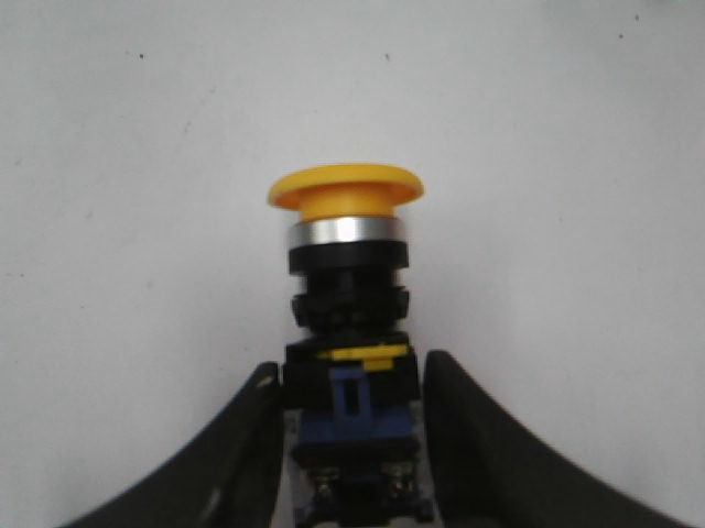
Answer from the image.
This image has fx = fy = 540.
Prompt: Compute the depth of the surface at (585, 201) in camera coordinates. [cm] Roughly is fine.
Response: ~16cm

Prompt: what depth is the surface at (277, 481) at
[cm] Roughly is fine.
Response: ~7cm

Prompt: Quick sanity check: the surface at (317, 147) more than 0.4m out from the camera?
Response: no

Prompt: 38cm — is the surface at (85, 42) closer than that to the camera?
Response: yes

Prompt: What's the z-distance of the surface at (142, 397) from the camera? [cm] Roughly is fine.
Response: ~16cm

